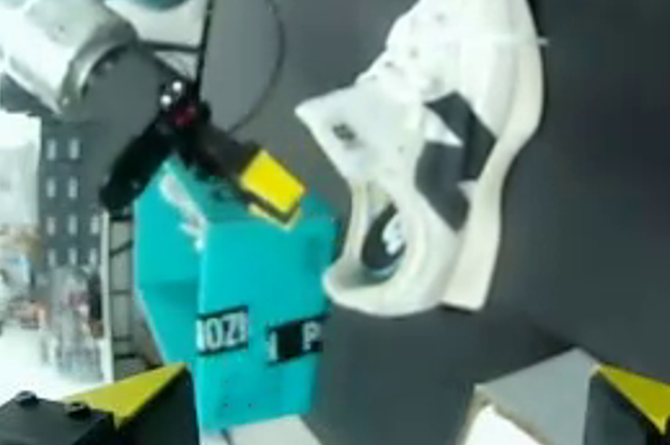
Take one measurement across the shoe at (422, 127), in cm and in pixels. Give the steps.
Physical size ~ 22.6 cm
Endpoints: (413, 8), (437, 305)
Size in pixels = sqrt((437 - 413)**2 + (305 - 8)**2) = 298 px
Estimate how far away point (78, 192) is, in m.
2.636
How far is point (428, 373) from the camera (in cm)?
48.8
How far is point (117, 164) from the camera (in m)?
0.347
